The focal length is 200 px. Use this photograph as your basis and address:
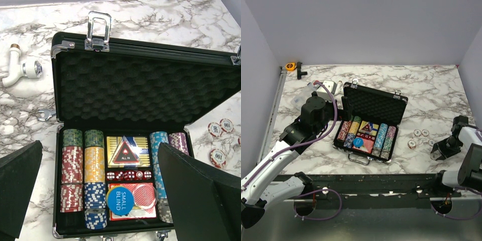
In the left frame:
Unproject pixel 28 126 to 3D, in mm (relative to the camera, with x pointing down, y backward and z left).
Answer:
(12, -408, 198)

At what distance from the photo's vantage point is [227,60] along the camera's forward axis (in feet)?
0.888

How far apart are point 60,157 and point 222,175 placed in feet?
1.091

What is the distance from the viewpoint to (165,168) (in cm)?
13.4

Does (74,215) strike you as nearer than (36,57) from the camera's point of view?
Yes

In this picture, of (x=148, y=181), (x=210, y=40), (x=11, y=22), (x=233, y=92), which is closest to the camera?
(x=233, y=92)

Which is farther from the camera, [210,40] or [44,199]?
[210,40]

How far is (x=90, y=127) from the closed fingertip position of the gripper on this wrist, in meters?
0.262

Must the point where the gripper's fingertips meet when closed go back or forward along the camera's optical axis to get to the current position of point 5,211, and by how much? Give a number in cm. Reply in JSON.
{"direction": "back", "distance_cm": 5.4}

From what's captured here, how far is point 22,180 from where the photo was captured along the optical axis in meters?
0.114

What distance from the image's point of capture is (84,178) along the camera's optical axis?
0.366m

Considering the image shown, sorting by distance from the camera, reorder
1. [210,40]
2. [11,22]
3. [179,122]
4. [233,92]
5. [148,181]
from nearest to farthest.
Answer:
[233,92] → [148,181] → [179,122] → [11,22] → [210,40]

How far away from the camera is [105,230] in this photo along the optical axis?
0.337 meters

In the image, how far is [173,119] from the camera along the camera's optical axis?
1.449 ft

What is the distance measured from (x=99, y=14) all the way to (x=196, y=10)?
629mm

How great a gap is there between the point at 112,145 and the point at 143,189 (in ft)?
0.356

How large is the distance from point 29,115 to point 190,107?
1.109 ft

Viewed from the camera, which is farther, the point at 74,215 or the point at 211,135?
the point at 211,135

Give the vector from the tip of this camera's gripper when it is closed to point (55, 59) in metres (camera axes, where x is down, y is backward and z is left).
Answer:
(-0.093, -0.081, 0.061)

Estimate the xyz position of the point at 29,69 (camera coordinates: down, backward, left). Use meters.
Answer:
(-0.112, -0.425, 0.202)

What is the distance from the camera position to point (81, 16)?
0.564 meters

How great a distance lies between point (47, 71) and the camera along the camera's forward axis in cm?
47.0

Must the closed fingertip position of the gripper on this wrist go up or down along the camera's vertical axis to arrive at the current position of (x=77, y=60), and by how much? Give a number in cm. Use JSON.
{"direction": "up", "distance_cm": 9.7}

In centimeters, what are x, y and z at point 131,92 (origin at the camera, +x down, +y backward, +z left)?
(-4.7, -32.9, -1.8)

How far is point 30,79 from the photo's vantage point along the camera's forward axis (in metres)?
0.450

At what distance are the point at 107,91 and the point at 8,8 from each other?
42.7 cm

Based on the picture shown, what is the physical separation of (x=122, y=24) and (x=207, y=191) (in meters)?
0.603
